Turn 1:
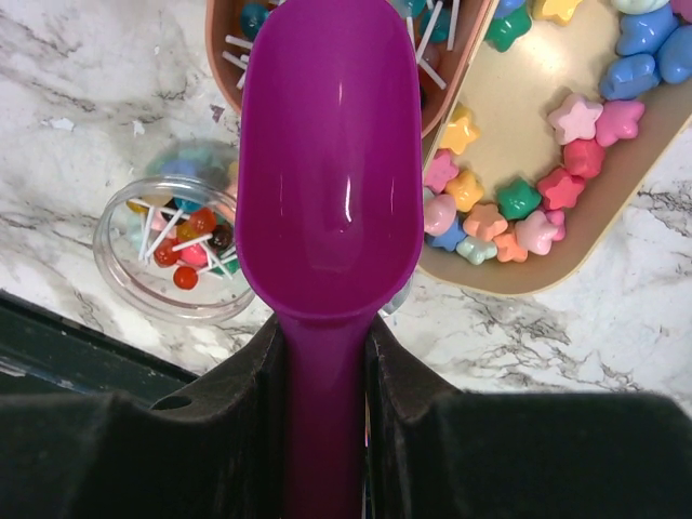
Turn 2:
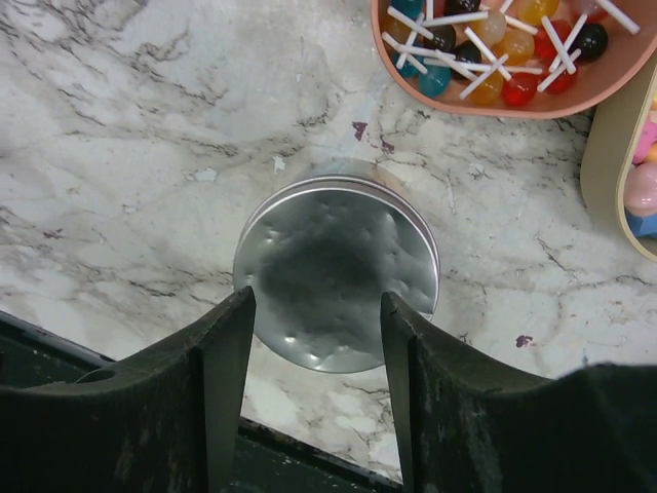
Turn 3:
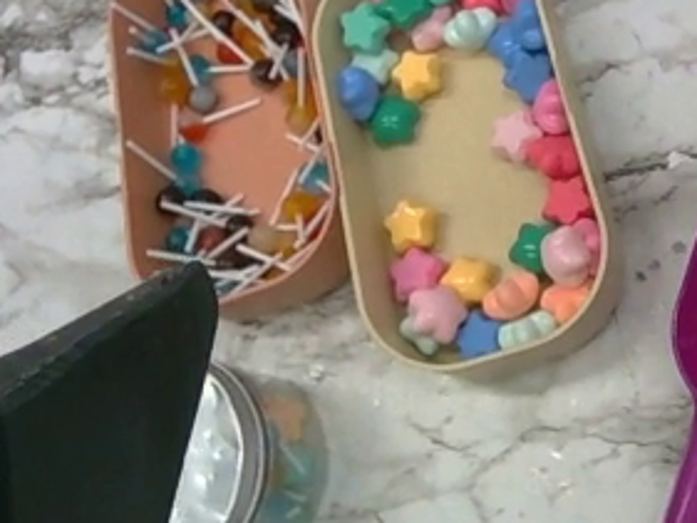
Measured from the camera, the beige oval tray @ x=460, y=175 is 421 mm away.
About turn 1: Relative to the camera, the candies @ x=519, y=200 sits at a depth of 231 mm.
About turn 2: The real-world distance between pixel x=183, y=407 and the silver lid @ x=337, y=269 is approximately 86 mm.
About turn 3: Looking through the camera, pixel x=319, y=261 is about 408 mm away.
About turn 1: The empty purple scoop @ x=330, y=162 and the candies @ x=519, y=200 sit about 128 mm from each other.
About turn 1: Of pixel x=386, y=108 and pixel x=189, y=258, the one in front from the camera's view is pixel x=386, y=108.
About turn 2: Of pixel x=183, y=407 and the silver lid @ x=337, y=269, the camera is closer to pixel x=183, y=407.
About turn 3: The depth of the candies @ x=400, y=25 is 431 mm.
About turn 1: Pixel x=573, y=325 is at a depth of 311 mm.
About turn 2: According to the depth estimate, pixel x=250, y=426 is 288 mm from the camera.
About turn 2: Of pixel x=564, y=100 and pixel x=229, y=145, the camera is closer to pixel x=564, y=100.
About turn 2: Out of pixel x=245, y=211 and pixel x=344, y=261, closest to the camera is pixel x=344, y=261.
